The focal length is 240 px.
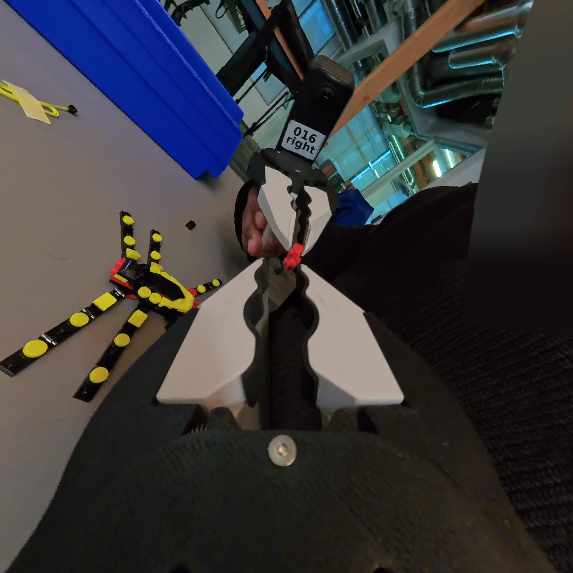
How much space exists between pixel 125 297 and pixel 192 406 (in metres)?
0.143

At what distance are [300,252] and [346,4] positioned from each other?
6.368 m

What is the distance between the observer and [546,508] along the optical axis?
12.0 centimetres

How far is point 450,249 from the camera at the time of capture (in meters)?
0.237

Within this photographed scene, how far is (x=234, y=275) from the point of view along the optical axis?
31.2cm

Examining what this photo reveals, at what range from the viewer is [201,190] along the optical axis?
37.5cm

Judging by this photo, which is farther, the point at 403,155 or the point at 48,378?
the point at 403,155

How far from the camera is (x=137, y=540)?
0.128ft

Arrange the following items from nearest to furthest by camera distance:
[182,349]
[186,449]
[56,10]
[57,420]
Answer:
[186,449] < [182,349] < [57,420] < [56,10]

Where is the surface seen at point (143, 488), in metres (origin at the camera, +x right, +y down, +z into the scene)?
(-0.026, 0.038, 0.045)

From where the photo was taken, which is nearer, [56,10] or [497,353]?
[497,353]

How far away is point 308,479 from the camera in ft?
0.151

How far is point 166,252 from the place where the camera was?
0.765 ft

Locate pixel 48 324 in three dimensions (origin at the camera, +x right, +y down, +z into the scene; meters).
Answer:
(-0.128, 0.020, 0.129)

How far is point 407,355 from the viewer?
3.00 inches

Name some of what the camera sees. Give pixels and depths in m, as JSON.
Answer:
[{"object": "partly built black-and-yellow model", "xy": [149, 291], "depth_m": 0.168}]

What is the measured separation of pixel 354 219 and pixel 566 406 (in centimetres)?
218.8

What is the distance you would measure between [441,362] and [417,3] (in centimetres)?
438.9
